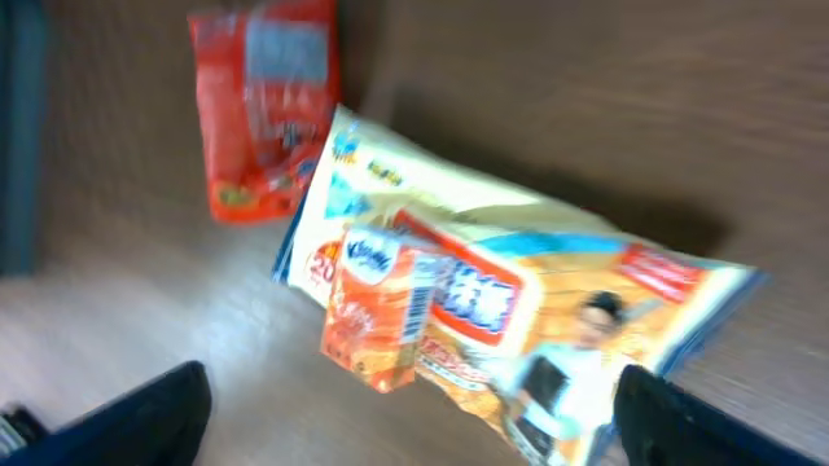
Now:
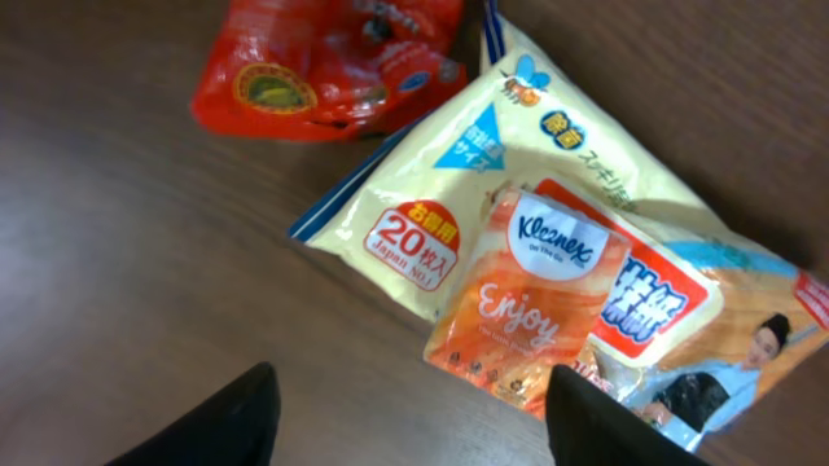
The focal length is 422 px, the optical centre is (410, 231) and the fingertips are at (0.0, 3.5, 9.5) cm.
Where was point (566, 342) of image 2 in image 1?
[381, 330]
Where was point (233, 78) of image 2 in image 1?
[213, 193]
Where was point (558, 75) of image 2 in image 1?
[373, 135]
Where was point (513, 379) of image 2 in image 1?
[357, 362]
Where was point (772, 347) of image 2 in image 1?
[606, 325]
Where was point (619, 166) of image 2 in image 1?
[440, 187]
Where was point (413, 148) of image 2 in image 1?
[309, 209]
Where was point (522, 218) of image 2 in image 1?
[349, 243]
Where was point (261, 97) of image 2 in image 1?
[229, 201]
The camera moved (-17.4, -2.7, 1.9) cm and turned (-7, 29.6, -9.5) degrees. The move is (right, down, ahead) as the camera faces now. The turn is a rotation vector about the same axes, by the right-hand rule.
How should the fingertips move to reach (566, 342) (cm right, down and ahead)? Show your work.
Same point in image 1: (381, 330)
Lens distortion: small
With the camera's turn undone = (381, 330) rotated by (7, -29.6, 9.5) degrees = (119, 263)
Shift in x = 119 - 566 = -447 px
Pixels from centre = 119 - 410 = -291 px
Depth = (focal length * move right - pixels from centre * move ahead) / shift = (422 * (-17.4) - (-291) * 1.9) / (-447) = (-7342.8 - (-552.9)) / (-447) = -6789.9 / (-447) = 15.2 cm
Right of the camera = (x - centre x) * depth / focal length = (566 - 410) * 15.2 / 422 = 5.6 cm
Down from the camera = (y - centre y) * depth / focal length = (342 - 231) * 15.2 / 422 = 4.0 cm
Offset = (right, down, depth) - fingertips = (5.6, 4.0, 15.2) - (0.0, 3.5, 9.5) = (5.6, 0.5, 5.7) cm
Between the fingers? no
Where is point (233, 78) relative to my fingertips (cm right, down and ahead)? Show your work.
Same point in image 1: (213, 193)
Lens distortion: small
With the camera's turn undone = (213, 193) rotated by (7, -29.6, 9.5) degrees = (-175, 24)
Shift in x = -175 - 233 = -408 px
Pixels from centre = -175 - 410 = -585 px
Depth = (focal length * move right - pixels from centre * move ahead) / shift = (422 * (-17.4) - (-585) * 1.9) / (-408) = (-7342.8 - (-1111.5)) / (-408) = -6231.3 / (-408) = 15.3 cm
Right of the camera = (x - centre x) * depth / focal length = (233 - 410) * 15.3 / 422 = -6.4 cm
Down from the camera = (y - centre y) * depth / focal length = (78 - 231) * 15.3 / 422 = -5.5 cm
Offset = (right, down, depth) - fingertips = (-6.4, -5.5, 15.3) - (0.0, 3.5, 9.5) = (-6.4, -9.0, 5.8) cm
Between the fingers? no
